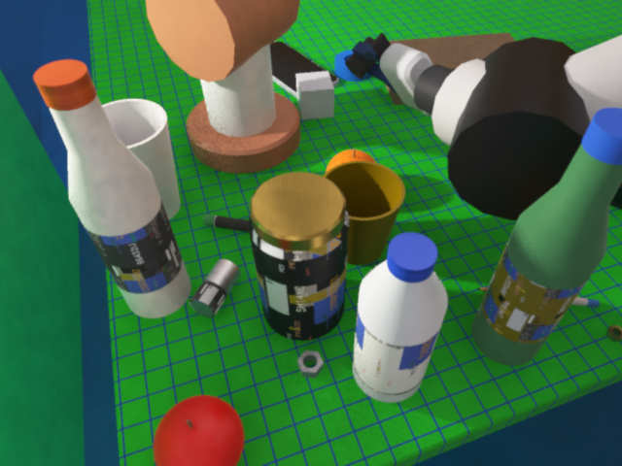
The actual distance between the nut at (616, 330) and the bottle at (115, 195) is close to 437 millimeters.
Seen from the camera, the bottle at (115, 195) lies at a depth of 344 millimeters.
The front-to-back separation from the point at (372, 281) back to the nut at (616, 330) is 106 millimeters.
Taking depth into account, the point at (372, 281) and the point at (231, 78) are 304 millimeters apart.
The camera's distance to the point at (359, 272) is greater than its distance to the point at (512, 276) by 138 millimeters.
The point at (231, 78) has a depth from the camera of 515 millimeters.
